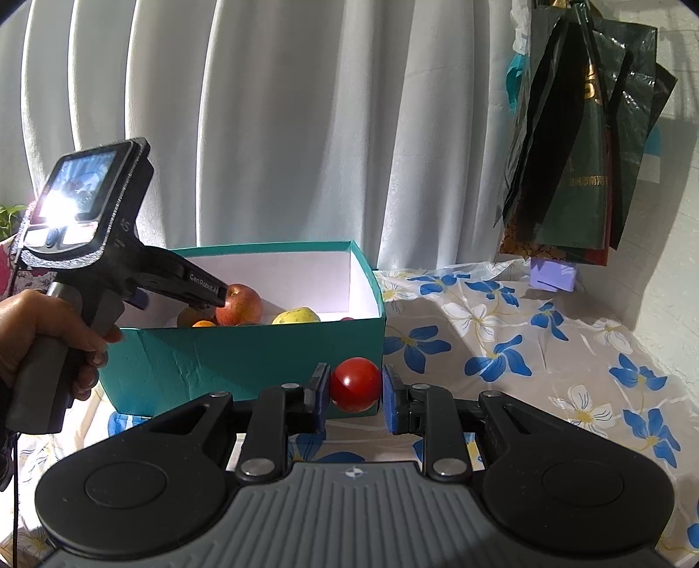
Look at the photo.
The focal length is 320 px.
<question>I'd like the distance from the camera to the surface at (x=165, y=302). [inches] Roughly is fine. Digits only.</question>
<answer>17</answer>
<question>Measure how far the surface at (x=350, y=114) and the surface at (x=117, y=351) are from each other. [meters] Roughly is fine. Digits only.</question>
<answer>0.48</answer>
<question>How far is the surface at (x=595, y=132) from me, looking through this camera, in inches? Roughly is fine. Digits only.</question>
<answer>10</answer>
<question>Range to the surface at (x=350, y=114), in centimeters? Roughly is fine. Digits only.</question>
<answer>49</answer>
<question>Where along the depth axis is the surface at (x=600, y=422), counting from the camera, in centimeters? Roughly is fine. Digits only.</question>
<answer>26</answer>
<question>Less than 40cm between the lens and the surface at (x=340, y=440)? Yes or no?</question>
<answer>yes</answer>
